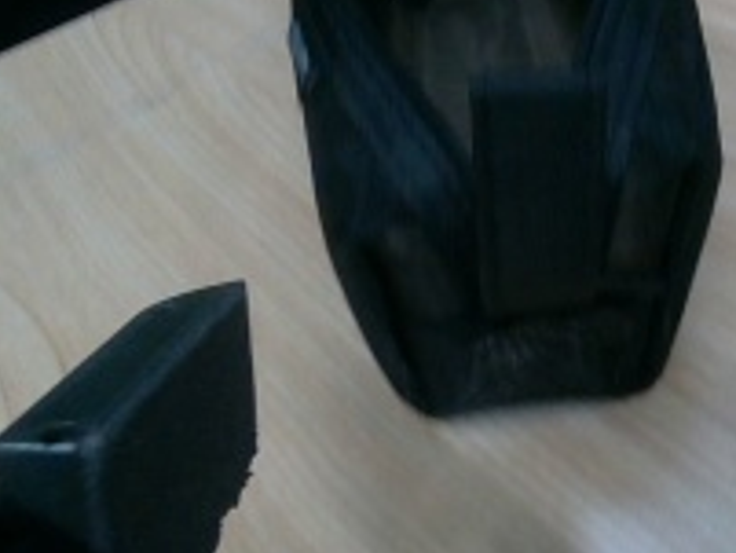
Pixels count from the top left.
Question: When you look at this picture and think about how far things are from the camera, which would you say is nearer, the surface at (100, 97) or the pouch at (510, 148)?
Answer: pouch at (510, 148)

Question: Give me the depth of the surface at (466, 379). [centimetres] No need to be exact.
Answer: 16

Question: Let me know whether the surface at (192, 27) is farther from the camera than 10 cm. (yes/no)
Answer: Yes

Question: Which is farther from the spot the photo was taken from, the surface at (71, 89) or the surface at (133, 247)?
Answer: surface at (71, 89)

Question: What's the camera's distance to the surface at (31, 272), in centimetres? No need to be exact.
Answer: 23

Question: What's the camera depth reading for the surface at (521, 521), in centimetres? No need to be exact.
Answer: 15

